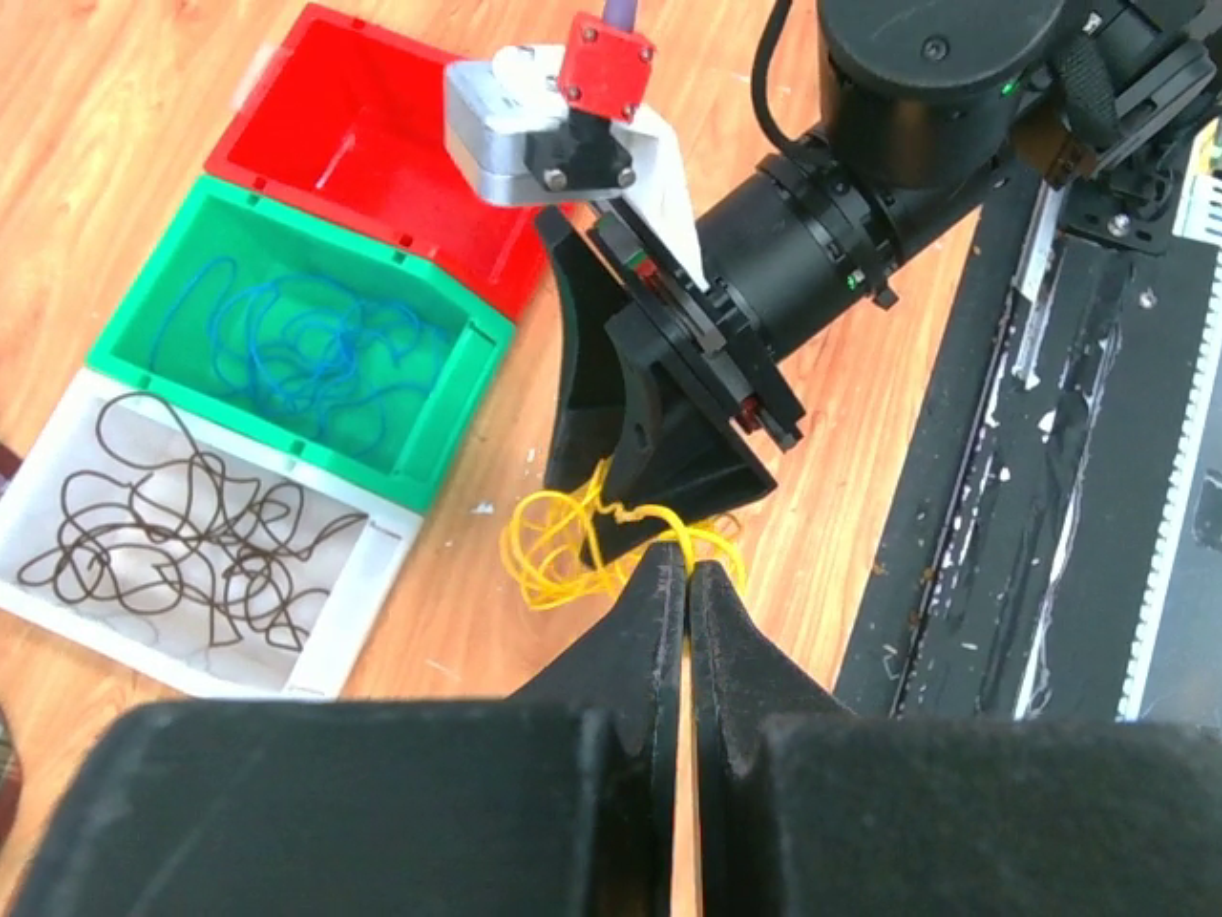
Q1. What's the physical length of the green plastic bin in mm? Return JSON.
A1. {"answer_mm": 184}

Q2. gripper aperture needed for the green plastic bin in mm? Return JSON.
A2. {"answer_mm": 119}

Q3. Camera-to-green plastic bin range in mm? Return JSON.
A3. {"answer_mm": 500}

